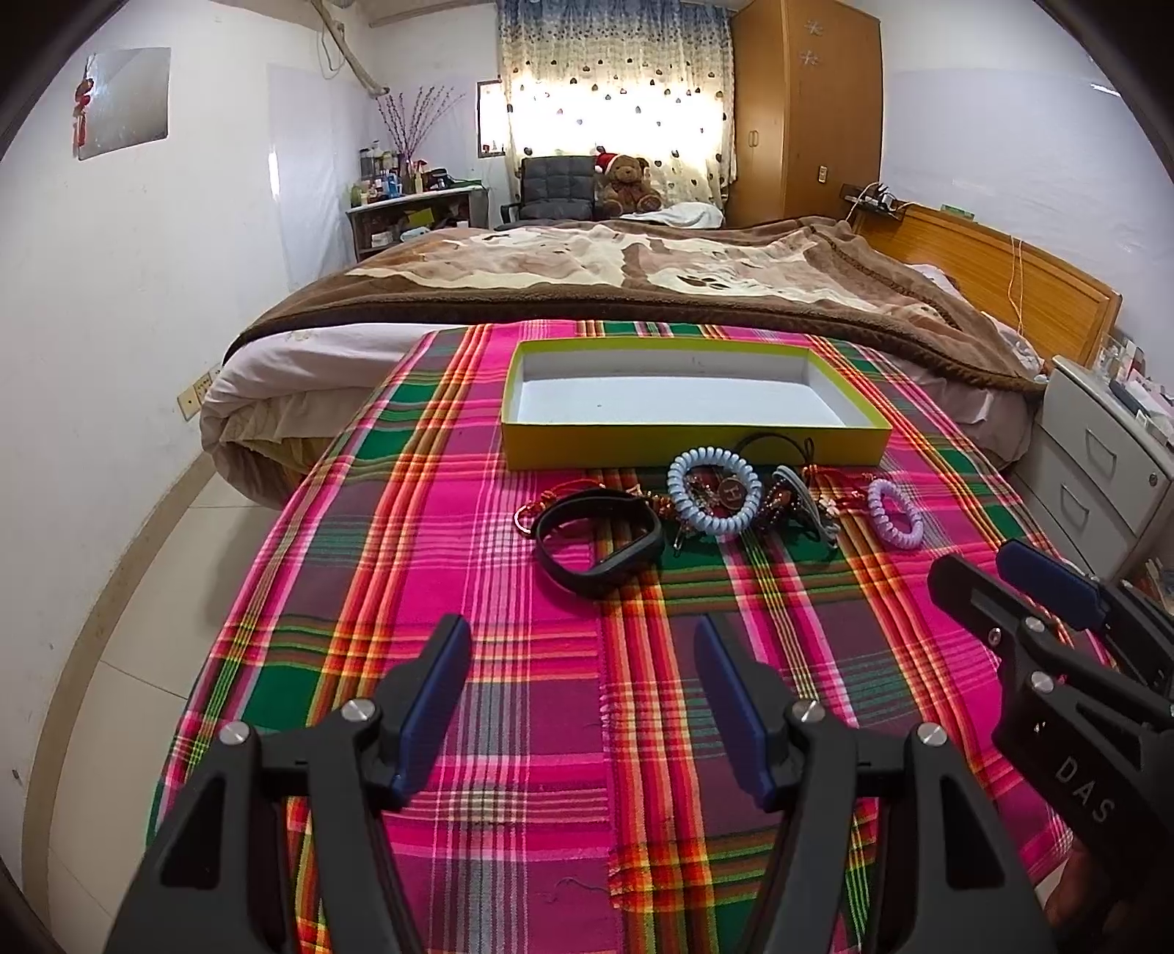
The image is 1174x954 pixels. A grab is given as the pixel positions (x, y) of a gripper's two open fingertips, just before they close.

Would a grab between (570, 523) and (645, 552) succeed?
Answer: No

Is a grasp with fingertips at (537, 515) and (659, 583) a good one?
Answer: Yes

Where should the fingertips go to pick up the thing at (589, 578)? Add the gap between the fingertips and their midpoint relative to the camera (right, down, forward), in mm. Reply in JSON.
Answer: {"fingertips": [[572, 489], [675, 588]], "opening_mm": 88, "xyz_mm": [20, 15, 234]}

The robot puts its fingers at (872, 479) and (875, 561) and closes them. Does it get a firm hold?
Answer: Yes

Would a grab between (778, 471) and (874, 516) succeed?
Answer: No

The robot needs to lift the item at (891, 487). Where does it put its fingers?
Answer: [[849, 493], [933, 547]]

